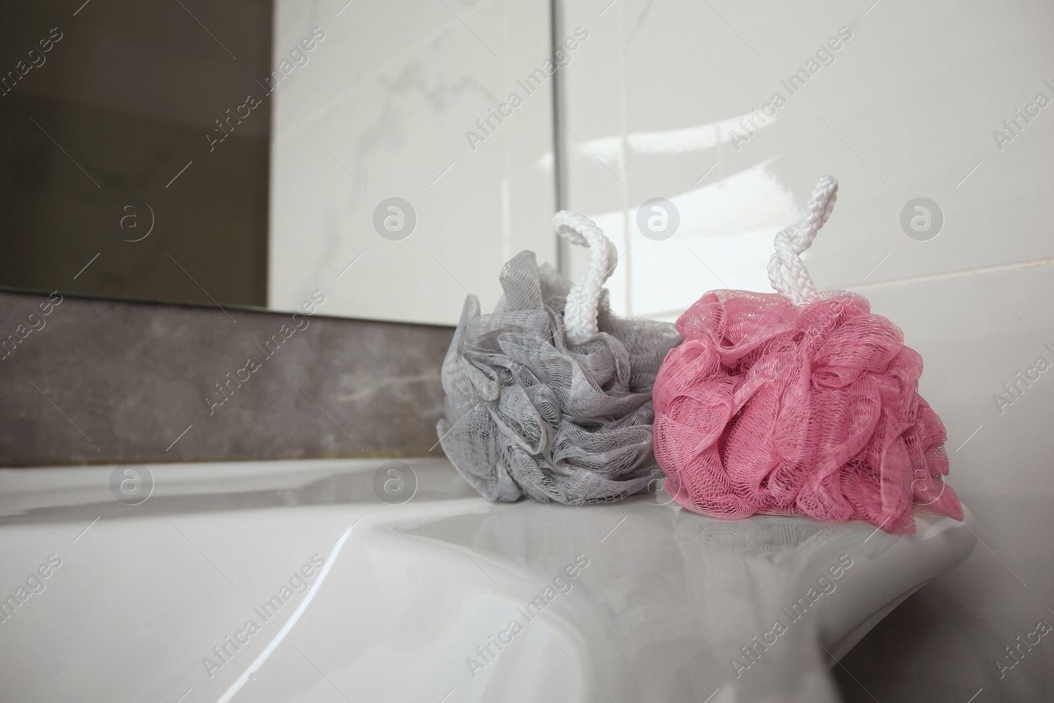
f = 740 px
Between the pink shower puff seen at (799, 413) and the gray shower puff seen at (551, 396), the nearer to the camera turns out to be the pink shower puff.
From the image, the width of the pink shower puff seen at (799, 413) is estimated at 107 mm.
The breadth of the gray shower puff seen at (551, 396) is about 110 mm.
